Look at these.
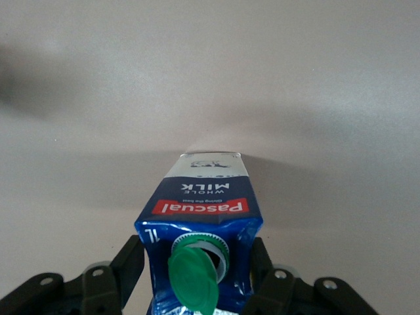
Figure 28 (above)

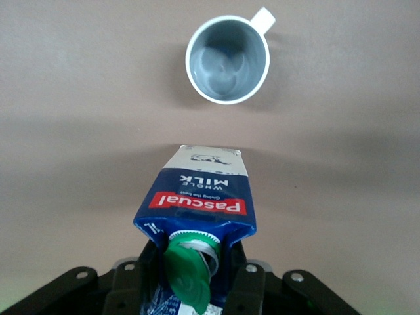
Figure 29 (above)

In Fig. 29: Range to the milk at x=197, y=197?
15.3 cm
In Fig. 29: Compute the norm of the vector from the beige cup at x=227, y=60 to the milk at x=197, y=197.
23.5 cm
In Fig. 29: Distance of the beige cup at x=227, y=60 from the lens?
33.0 cm
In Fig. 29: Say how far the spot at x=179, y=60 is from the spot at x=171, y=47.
1.8 cm
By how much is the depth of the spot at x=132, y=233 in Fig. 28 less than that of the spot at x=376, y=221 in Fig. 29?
6.4 cm
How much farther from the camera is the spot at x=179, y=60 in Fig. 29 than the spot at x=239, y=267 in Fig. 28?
20.3 cm
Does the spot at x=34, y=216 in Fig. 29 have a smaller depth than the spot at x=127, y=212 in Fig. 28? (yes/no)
no
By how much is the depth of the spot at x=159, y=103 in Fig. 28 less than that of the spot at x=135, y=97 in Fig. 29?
4.6 cm
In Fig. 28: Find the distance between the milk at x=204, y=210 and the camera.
14.0 cm
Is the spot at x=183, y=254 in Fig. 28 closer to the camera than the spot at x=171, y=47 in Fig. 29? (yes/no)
yes
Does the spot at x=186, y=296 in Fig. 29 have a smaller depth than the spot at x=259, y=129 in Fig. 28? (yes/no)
yes
